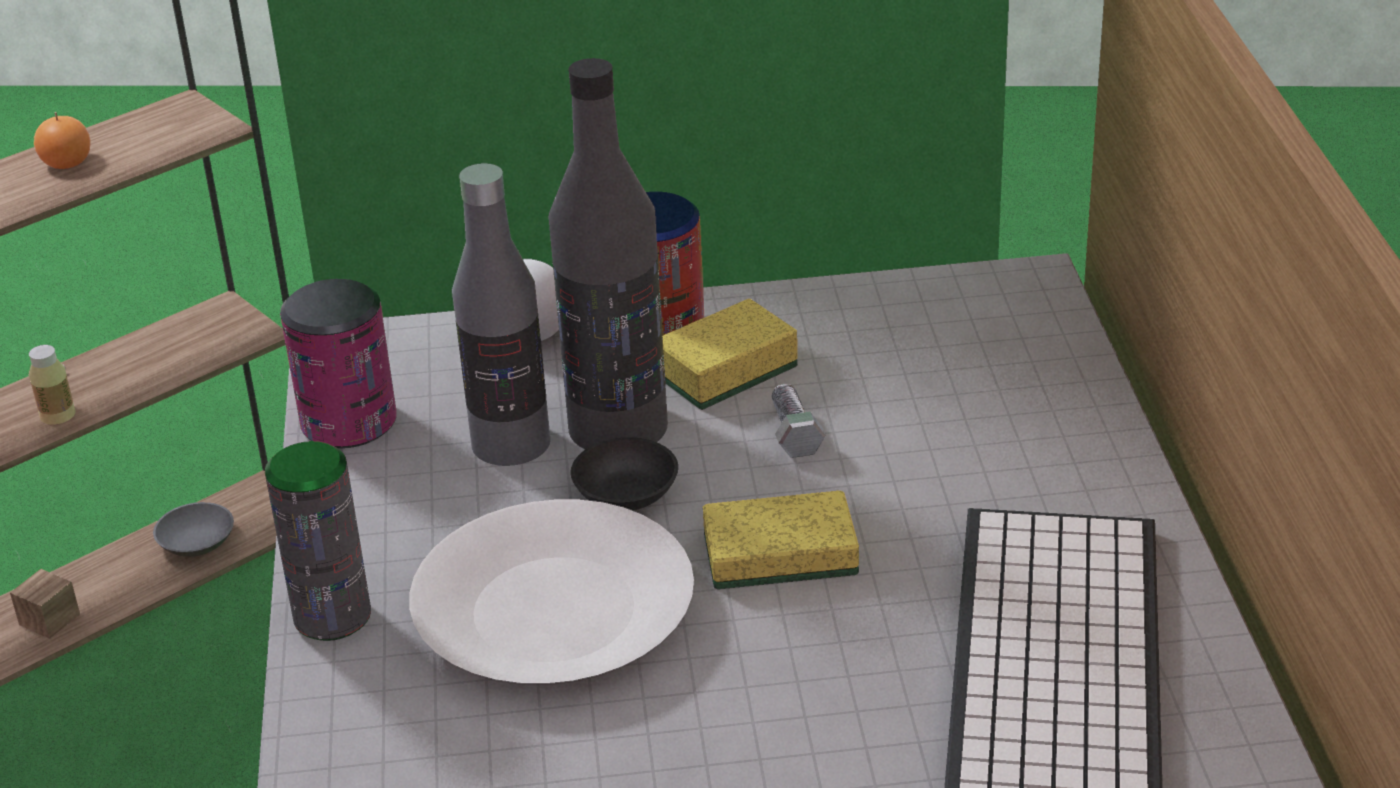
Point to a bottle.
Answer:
(606, 277)

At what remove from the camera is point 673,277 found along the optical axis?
1715 mm

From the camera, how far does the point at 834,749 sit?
1382 mm

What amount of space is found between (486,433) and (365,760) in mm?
316

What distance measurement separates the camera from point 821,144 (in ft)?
6.876

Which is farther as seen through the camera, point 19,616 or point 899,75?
point 19,616

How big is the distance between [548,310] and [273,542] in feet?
4.350

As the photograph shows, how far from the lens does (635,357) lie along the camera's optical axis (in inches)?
63.07

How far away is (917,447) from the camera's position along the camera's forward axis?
163.9 cm

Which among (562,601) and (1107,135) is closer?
(562,601)

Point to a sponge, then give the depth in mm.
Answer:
(728, 353), 1689 mm

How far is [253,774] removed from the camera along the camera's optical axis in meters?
2.609

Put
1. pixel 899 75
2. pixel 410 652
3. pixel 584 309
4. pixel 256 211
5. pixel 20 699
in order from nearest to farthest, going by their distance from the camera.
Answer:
pixel 410 652 → pixel 584 309 → pixel 899 75 → pixel 20 699 → pixel 256 211

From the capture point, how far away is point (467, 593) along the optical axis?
1511 mm

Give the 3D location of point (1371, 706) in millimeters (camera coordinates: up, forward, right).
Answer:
(-184, 1300, 396)

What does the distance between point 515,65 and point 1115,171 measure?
0.576m

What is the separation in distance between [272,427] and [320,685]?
1785 millimetres

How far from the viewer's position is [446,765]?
1385 mm

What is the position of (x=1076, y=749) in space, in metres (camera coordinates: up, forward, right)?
(-0.218, 1.350, 0.230)
